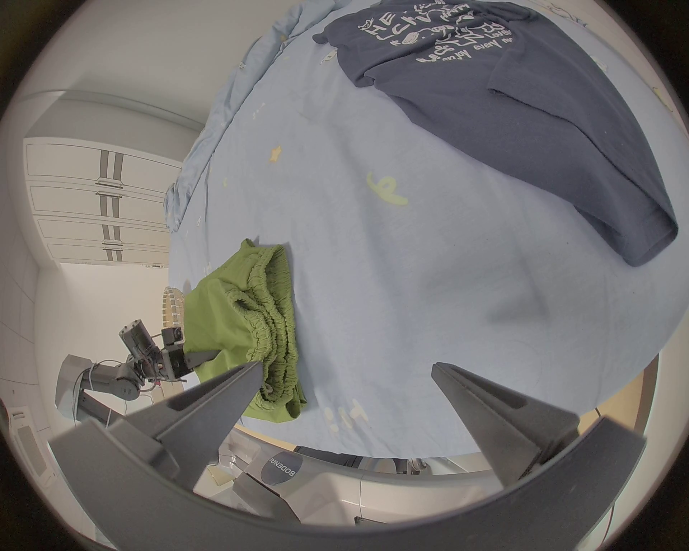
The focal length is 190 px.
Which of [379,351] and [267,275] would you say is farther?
[267,275]

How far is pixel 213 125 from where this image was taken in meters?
0.492

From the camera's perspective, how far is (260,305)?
0.640 feet

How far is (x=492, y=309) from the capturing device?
109mm

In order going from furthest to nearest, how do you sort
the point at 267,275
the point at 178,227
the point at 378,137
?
the point at 178,227 > the point at 267,275 > the point at 378,137

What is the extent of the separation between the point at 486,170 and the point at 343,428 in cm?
28.5

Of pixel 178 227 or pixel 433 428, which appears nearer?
pixel 433 428

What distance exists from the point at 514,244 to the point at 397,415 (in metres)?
0.172

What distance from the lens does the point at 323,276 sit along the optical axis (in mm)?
196

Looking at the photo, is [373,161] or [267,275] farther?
[267,275]

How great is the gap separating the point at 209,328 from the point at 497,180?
41.8 centimetres

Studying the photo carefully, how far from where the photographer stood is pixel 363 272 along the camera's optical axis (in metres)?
0.170

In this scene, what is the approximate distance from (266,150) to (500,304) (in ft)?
1.328

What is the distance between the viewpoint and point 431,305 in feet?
0.443

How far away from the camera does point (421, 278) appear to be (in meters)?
0.140

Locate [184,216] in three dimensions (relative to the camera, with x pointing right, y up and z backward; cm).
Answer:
(-80.5, 30.0, -73.1)

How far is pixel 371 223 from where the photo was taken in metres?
0.167

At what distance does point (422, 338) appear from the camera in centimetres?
13.8

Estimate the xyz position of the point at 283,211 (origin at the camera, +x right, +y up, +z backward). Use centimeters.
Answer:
(-8.4, 8.9, -24.3)

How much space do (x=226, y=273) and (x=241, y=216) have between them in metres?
0.148

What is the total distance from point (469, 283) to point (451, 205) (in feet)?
0.201

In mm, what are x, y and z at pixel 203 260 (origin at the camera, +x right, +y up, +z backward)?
(-400, 43, -449)

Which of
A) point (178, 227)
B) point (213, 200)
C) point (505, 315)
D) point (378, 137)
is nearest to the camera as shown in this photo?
point (505, 315)
